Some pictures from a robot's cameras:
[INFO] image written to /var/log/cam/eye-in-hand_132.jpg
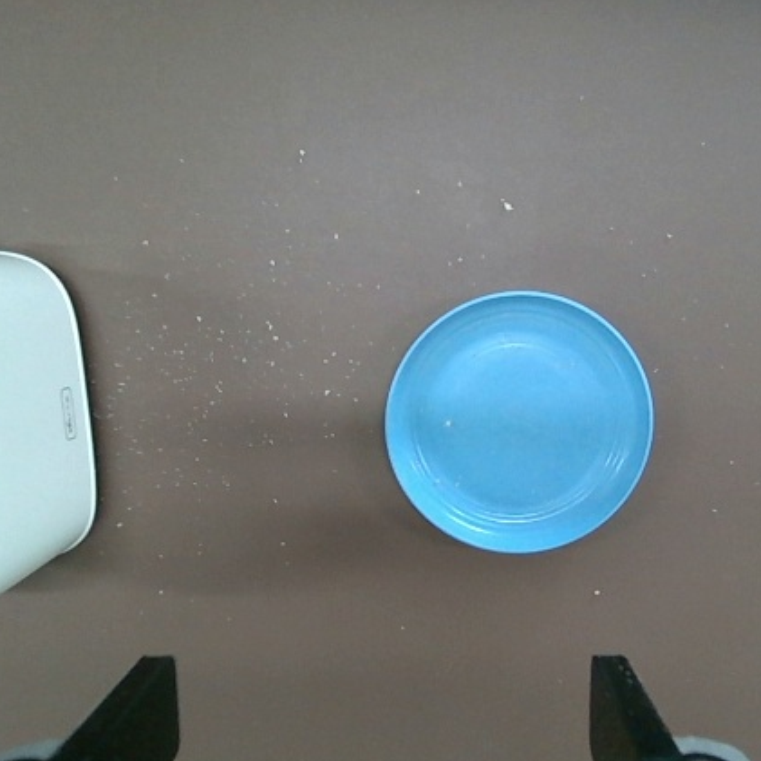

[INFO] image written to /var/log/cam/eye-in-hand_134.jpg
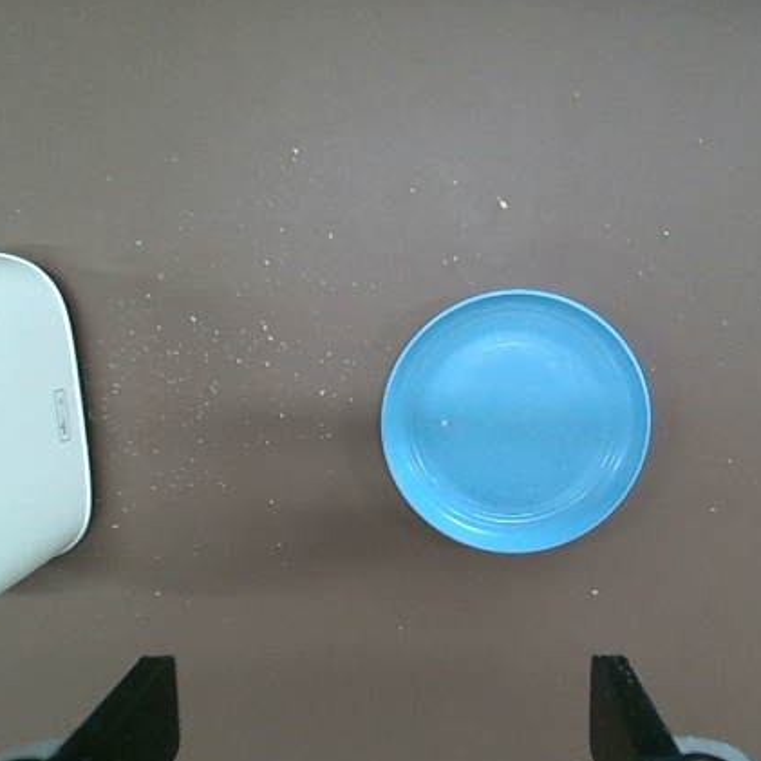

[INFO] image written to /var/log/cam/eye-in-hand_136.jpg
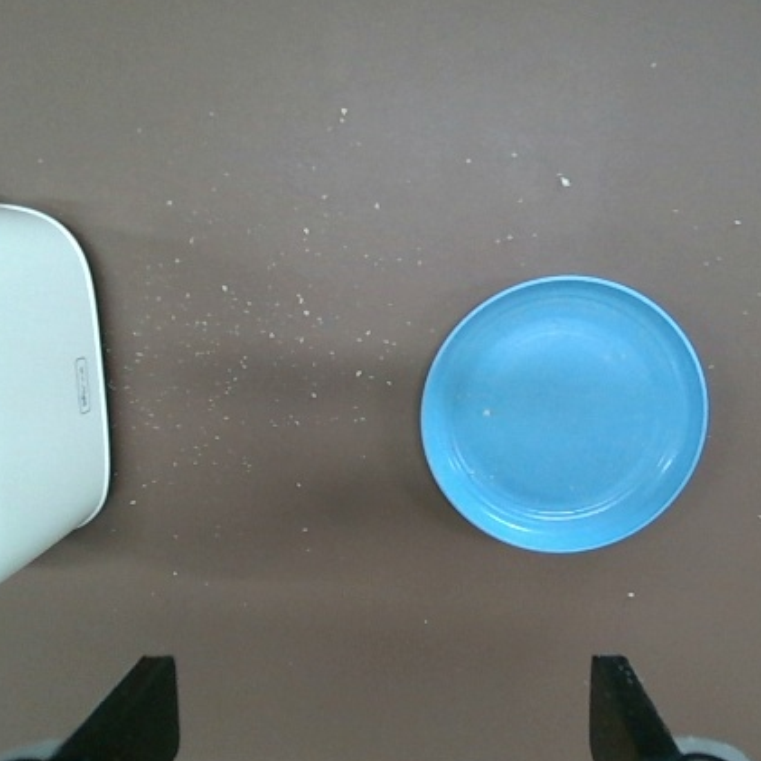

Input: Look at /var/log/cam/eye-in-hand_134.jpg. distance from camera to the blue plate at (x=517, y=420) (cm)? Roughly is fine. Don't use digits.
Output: fifty-three centimetres
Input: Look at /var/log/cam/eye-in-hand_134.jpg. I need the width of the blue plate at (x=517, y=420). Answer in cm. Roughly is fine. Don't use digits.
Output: twenty centimetres
